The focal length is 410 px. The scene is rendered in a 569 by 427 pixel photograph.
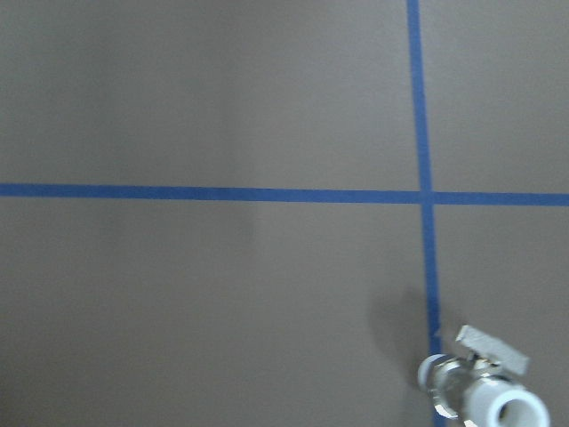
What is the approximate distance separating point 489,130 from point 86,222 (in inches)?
13.53

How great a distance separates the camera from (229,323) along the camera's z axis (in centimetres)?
33.1

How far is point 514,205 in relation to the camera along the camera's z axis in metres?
0.341

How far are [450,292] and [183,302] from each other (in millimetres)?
215

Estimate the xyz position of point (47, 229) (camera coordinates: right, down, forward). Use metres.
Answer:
(-0.193, 0.011, 0.336)

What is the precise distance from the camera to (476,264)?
1.098 ft

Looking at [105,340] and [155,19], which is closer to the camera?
[105,340]

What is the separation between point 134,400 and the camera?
1.053 feet

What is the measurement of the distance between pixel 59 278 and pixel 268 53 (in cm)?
25.4

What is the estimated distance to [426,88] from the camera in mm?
352

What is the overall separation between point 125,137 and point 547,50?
37.0cm

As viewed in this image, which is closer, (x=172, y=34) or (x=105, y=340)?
(x=105, y=340)

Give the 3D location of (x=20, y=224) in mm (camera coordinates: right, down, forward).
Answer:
(-215, 8, 336)

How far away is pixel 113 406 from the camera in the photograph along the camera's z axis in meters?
0.320

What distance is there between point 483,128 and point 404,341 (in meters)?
0.189

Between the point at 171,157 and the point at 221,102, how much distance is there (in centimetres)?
6.3

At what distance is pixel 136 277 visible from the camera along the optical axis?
1.101 ft

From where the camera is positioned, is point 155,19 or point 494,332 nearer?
point 494,332

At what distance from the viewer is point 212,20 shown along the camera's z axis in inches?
14.02

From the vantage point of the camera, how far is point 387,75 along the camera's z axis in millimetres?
353

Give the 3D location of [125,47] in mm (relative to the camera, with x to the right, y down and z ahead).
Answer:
(-135, -143, 352)
